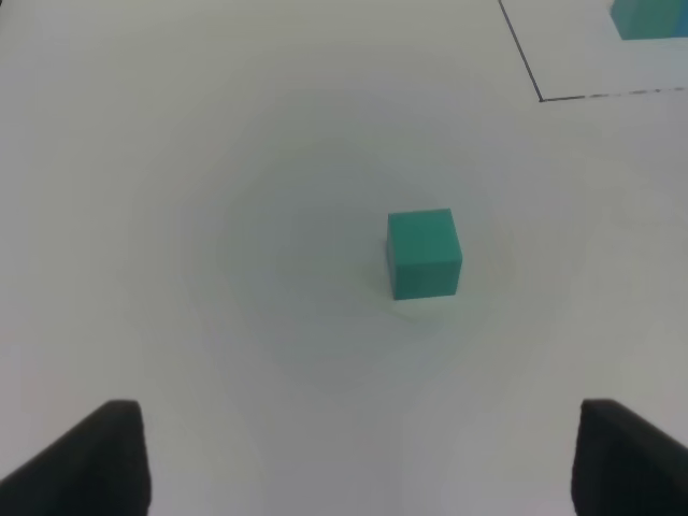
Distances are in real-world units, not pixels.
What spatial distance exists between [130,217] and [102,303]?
7.2 cm

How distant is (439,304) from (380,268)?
0.05 meters

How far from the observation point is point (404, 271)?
0.40 m

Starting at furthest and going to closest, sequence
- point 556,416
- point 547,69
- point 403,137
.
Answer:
1. point 547,69
2. point 403,137
3. point 556,416

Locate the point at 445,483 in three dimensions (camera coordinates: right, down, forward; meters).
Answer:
(0.055, 0.124, 0.356)

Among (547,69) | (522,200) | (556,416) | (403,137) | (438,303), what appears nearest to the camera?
(556,416)

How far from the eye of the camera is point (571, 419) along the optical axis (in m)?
0.38

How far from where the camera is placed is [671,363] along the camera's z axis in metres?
0.39

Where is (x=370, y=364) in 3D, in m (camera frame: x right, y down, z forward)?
(0.017, 0.067, 0.398)

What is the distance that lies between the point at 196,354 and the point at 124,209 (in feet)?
0.44

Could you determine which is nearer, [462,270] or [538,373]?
[538,373]

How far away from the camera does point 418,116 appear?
522 millimetres

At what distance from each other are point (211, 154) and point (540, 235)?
251 millimetres

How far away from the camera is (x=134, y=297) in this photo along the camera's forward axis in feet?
1.41

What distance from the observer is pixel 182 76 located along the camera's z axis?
55.5 centimetres

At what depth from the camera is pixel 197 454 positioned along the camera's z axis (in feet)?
1.21

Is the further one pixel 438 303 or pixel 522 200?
pixel 522 200

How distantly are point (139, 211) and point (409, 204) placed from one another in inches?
7.64

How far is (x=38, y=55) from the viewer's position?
0.58m

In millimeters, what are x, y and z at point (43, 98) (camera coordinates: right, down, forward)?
(-246, -128, 543)

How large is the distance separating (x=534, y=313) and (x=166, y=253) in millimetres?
248

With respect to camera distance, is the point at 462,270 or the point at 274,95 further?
the point at 274,95

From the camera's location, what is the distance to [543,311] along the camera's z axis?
0.42 metres
